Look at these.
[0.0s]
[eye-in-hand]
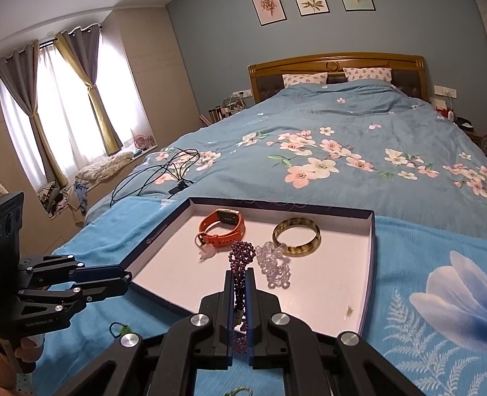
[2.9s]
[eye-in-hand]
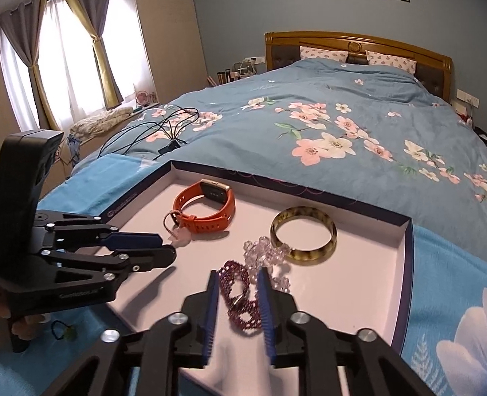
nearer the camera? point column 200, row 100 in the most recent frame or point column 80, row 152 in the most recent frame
point column 200, row 100 in the most recent frame
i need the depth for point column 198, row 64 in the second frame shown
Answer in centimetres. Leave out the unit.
245.1
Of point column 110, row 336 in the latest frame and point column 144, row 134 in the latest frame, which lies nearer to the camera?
point column 110, row 336 in the latest frame
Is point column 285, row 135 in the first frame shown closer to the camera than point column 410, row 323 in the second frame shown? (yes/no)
No
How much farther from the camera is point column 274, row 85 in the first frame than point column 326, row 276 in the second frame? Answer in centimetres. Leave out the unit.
192.3
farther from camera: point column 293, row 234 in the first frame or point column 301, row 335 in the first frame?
point column 293, row 234 in the first frame
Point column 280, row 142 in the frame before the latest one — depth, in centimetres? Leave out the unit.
70.7
